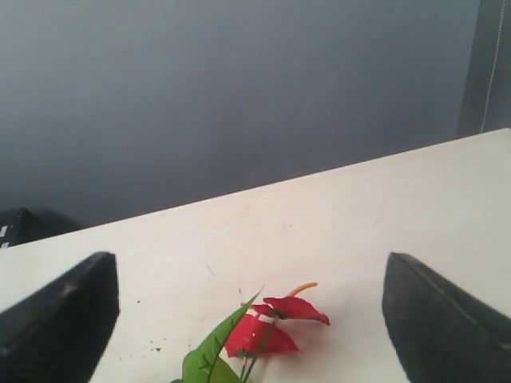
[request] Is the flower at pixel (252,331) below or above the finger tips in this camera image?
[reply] below
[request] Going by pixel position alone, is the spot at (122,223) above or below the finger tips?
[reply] above
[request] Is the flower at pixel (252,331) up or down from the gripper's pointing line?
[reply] down
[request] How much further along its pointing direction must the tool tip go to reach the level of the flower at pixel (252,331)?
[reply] about 24.6 centimeters
